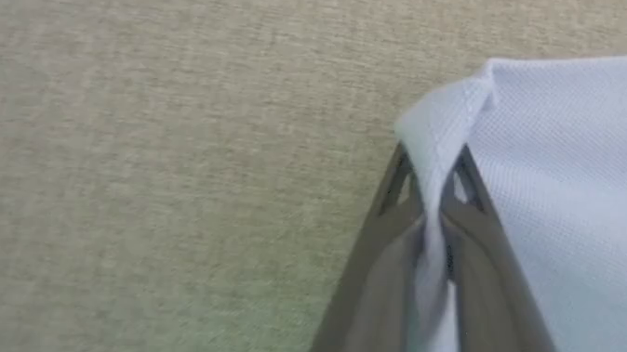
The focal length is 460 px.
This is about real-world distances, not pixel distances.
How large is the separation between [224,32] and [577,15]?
0.379ft

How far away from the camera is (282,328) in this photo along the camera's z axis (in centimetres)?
12.4

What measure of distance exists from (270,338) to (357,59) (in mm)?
80

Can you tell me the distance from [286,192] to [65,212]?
5.7cm

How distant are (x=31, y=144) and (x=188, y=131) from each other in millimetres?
42

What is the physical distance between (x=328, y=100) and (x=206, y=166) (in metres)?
0.038

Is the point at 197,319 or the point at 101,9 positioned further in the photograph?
the point at 101,9

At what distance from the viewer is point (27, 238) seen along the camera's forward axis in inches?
5.36

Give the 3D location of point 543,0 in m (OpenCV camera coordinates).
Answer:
(0.077, -0.059, 0.137)

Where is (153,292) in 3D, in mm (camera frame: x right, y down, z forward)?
(-39, 29, 130)

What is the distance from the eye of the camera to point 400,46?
0.449 feet

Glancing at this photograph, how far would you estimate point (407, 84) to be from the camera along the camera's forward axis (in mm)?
134

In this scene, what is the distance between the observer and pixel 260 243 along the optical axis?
12.9cm

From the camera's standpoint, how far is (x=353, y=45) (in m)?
0.138

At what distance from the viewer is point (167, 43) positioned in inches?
5.66

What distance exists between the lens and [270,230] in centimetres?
12.9

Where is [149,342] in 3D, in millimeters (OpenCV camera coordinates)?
(-39, 40, 128)

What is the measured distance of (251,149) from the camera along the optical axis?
13.4cm

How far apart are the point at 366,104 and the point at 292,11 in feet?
0.127
